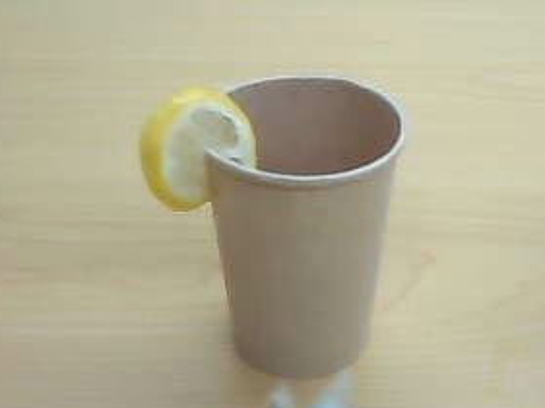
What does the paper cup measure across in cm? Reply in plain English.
The true width of the paper cup is 6.0 cm.
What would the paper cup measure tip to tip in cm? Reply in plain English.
Tip to tip, the paper cup measures about 11.0 cm.
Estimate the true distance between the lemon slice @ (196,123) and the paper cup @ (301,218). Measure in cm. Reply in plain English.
The actual distance between the lemon slice @ (196,123) and the paper cup @ (301,218) is close to 4.6 cm.
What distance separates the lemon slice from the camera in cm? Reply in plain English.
The range from the camera to the lemon slice is 28.5 cm.
